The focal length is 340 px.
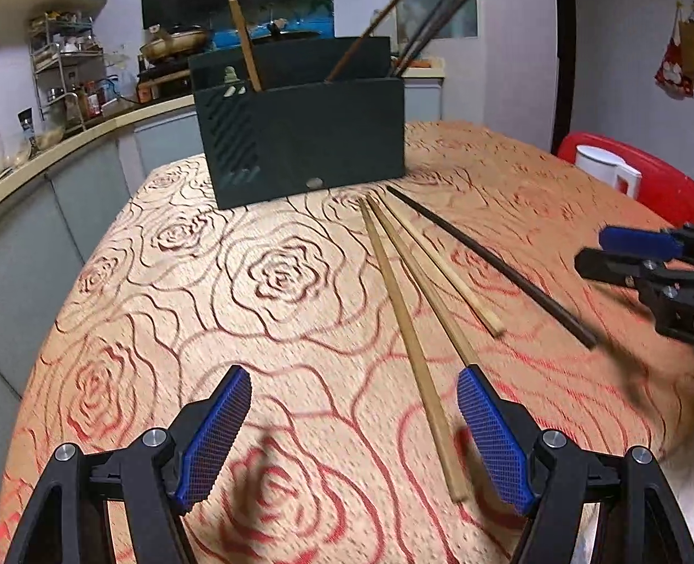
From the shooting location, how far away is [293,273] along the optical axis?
0.751 feet

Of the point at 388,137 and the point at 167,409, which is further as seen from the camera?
the point at 388,137

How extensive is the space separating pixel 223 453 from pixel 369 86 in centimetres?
32.2

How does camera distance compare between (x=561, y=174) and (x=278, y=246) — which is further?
(x=561, y=174)

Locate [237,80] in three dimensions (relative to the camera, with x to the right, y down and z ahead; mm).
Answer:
(-101, -185, 259)

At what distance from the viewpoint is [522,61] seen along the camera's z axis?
2.570ft

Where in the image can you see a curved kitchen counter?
(23, 162)

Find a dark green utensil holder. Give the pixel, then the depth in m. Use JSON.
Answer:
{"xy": [302, 135], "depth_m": 0.306}

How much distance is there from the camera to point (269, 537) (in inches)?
3.77

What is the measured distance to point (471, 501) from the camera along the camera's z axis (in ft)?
0.334

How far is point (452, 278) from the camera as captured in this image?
0.210m

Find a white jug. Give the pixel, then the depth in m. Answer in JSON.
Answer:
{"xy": [606, 167], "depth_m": 0.560}

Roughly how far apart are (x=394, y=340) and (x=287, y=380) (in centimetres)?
5.9

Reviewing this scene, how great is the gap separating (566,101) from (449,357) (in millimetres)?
2487

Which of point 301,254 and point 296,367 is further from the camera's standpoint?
point 301,254

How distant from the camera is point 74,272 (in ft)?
2.152

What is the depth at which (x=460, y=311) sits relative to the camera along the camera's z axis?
18.8 cm

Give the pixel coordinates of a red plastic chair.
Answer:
[675,178]

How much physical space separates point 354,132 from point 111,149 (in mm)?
1034

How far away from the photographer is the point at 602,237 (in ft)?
0.566

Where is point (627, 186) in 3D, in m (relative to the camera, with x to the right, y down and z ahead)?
(0.627, -0.216, 0.540)
